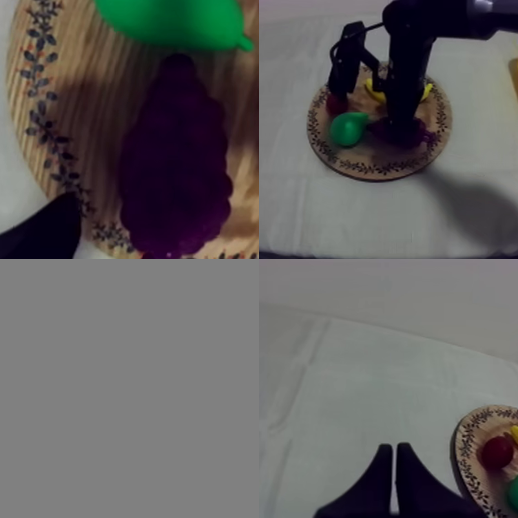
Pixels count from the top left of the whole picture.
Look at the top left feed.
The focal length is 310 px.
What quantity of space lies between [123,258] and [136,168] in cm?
9.2

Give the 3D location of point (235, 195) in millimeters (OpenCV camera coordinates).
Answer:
(67, 42, 187)

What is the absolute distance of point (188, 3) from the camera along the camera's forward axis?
13.0 cm

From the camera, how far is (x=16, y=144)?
20.5cm

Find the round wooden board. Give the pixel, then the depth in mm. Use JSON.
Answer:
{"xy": [32, 100], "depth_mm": 187}

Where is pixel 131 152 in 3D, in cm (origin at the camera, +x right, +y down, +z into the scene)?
(0.1, 1.1, 15.2)

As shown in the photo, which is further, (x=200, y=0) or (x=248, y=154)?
(x=248, y=154)

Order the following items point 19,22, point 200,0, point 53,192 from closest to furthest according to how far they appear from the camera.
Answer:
point 200,0 < point 19,22 < point 53,192

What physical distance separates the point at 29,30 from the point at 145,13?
8.1 cm

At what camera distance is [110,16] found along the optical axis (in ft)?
0.458

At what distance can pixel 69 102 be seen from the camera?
0.186 meters

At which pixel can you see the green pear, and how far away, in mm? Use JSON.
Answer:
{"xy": [168, 13], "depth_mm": 133}

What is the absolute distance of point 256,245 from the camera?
0.191m

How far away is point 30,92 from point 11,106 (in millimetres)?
17

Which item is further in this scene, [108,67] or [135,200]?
[108,67]

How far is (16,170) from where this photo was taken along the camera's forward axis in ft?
0.689

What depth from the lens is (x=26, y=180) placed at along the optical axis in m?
0.212

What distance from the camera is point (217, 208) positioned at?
142mm
